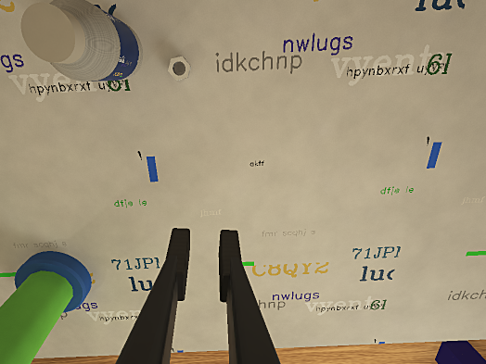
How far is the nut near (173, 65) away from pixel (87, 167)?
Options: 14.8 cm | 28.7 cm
14.8 cm
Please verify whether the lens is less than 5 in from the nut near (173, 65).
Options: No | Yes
No
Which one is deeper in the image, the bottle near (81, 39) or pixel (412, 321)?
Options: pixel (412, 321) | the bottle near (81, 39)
pixel (412, 321)
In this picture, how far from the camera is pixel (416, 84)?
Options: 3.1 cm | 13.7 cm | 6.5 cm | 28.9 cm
28.9 cm
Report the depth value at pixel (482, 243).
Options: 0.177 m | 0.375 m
0.375 m
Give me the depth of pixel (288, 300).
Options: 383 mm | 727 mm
383 mm
